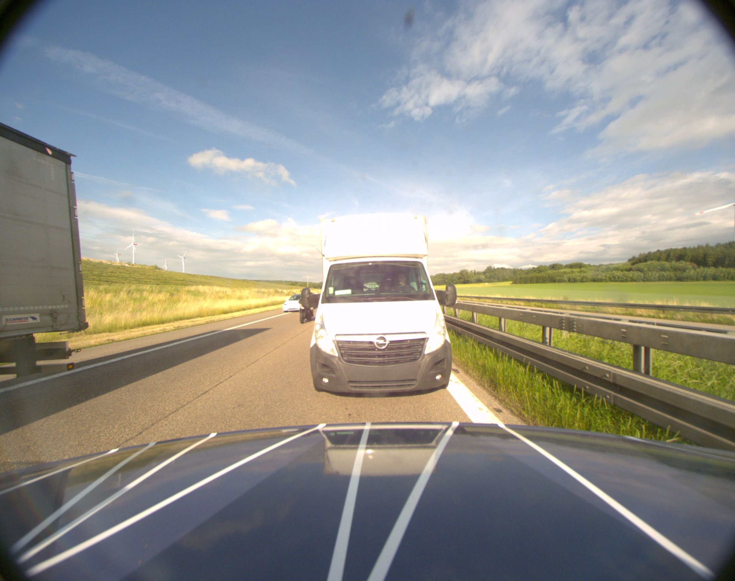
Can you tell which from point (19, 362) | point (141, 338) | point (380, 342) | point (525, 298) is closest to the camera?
point (380, 342)

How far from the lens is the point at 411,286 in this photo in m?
5.15

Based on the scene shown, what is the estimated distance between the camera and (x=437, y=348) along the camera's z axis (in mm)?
3460

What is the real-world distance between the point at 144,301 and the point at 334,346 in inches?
1158

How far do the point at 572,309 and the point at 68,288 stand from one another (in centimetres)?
2633

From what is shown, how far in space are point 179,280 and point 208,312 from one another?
2023 inches

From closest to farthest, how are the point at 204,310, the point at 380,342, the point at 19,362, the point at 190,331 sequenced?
the point at 380,342, the point at 19,362, the point at 190,331, the point at 204,310

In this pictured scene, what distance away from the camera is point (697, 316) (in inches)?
508

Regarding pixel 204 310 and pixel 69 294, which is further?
pixel 204 310

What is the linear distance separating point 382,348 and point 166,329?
46.3 ft

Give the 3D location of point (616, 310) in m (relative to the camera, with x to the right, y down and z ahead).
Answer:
(16.33, 1.10, 17.03)

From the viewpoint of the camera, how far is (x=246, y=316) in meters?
19.1

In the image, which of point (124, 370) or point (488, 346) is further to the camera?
point (124, 370)

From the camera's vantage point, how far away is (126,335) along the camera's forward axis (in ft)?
38.4

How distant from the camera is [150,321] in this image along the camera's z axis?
14.7m

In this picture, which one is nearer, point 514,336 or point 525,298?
point 514,336

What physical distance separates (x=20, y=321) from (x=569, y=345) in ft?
23.9

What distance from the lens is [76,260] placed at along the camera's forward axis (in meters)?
4.38

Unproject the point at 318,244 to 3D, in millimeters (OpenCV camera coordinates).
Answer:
(-1069, -1045, 5492)

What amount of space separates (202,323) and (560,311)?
80.0 ft

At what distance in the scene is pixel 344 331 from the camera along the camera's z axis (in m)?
3.45

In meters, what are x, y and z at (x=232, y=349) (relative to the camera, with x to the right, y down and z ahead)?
(-4.16, 1.70, 7.86)

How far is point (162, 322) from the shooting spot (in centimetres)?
1540
